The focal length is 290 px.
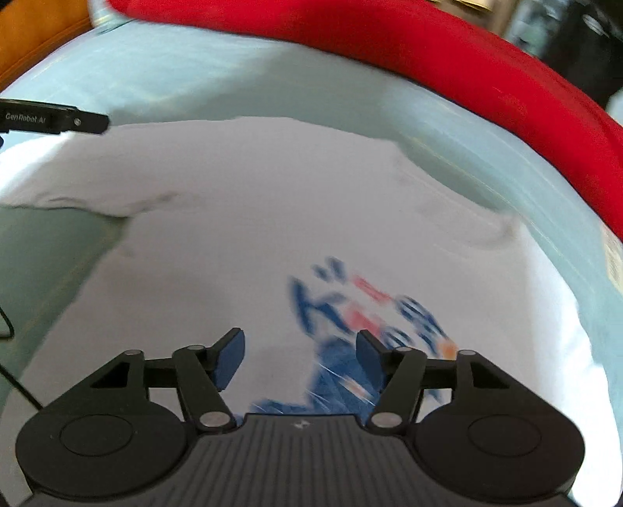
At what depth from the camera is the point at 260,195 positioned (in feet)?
0.798

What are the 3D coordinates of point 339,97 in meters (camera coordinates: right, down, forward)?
(0.040, -0.213, 0.355)

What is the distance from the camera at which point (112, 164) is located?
25.2 cm

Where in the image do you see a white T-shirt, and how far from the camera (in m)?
(233, 194), 0.241 m

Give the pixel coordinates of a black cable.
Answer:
[23, 391]

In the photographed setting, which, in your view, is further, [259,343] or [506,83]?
[506,83]

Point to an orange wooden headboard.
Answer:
(30, 34)

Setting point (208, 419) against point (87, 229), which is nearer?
point (208, 419)

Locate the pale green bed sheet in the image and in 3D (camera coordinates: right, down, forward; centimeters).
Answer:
(194, 73), at (-18.0, -28.5, 36.5)

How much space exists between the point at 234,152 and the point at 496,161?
0.348 metres

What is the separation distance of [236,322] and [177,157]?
0.184 metres

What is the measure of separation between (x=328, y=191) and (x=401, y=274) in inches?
3.75

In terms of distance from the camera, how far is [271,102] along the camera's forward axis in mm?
333

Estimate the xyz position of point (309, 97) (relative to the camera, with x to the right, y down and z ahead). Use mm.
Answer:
(-2, -207, 347)

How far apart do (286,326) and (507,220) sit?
27.6cm

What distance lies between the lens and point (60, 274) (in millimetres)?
186

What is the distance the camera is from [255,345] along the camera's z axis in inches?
7.16

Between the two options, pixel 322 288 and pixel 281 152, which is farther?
pixel 281 152

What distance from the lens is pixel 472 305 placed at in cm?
21.5

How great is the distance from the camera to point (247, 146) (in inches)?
10.90

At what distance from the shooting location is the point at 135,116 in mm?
304
